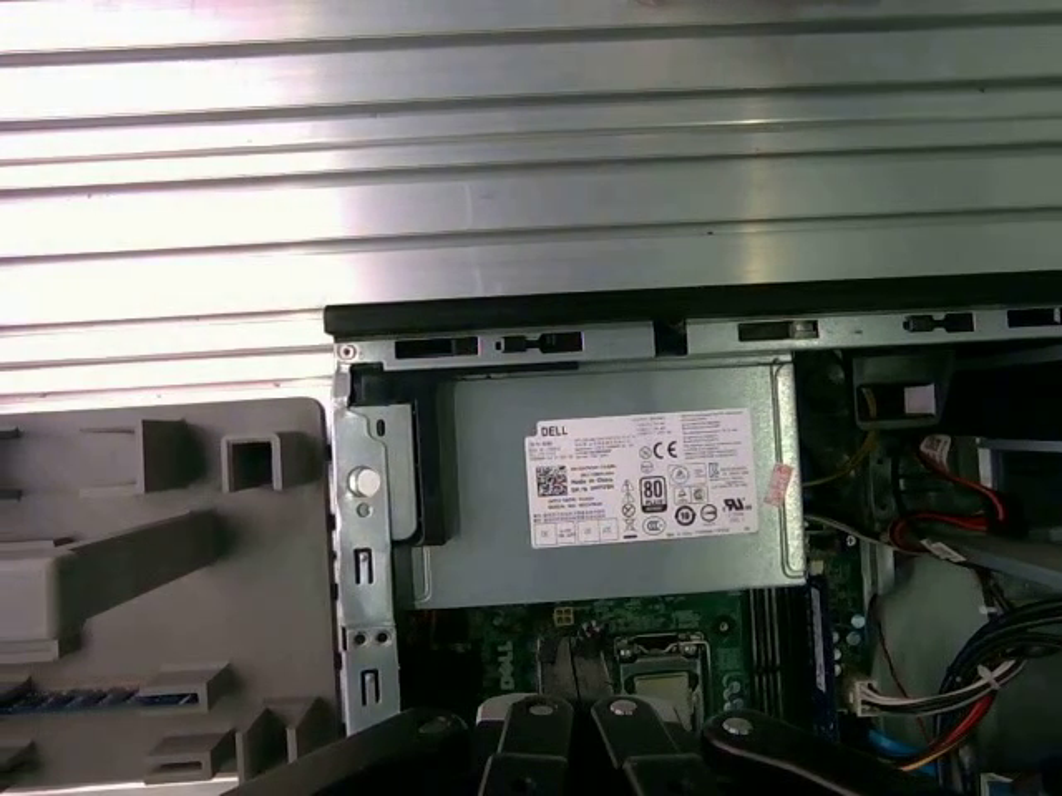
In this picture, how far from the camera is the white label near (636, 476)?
~8.7 in

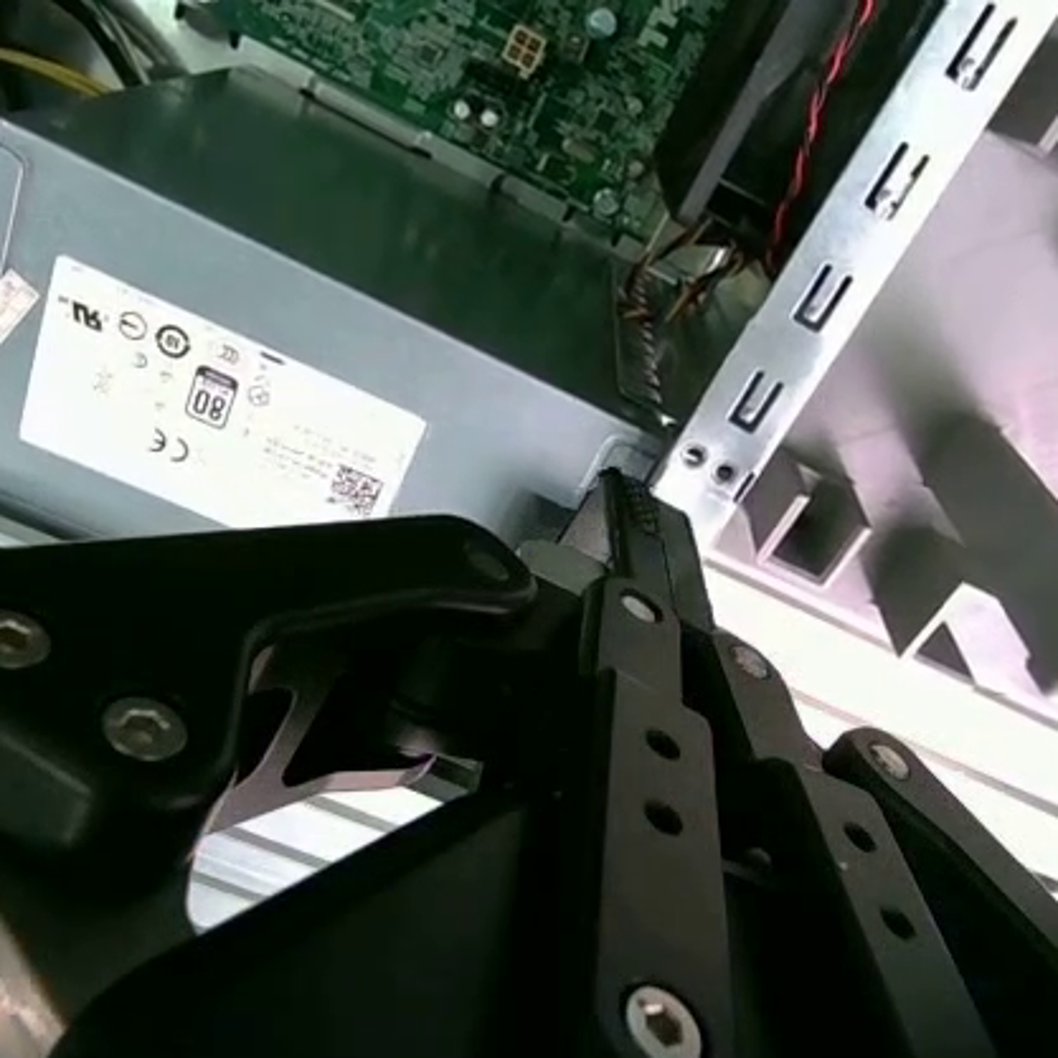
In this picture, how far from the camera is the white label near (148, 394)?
~8.1 in

